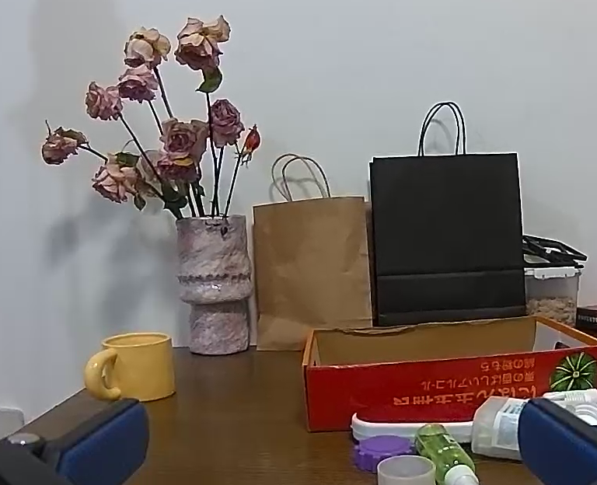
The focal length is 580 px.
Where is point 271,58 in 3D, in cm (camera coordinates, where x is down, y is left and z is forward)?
(-35.6, 5.5, 108.5)

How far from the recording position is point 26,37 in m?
1.145

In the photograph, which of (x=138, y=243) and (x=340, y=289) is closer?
(x=340, y=289)

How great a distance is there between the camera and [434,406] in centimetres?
55.5

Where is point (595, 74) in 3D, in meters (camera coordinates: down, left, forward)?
(-0.342, -0.587, 1.014)

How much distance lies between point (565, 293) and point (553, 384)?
1.399ft

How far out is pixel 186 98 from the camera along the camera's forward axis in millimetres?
1102

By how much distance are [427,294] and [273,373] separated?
29.7cm

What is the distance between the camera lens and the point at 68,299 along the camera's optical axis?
1144mm

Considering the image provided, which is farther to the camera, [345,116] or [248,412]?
[345,116]

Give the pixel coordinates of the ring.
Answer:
[405, 480]

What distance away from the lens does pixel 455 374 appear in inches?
22.25

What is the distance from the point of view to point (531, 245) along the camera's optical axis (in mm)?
952

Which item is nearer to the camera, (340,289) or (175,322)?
(340,289)

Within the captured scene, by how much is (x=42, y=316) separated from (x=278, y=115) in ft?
2.133

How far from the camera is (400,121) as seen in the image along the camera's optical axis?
1.060 meters

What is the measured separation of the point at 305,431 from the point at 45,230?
2.671 ft

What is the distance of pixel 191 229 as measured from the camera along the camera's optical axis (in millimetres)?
985
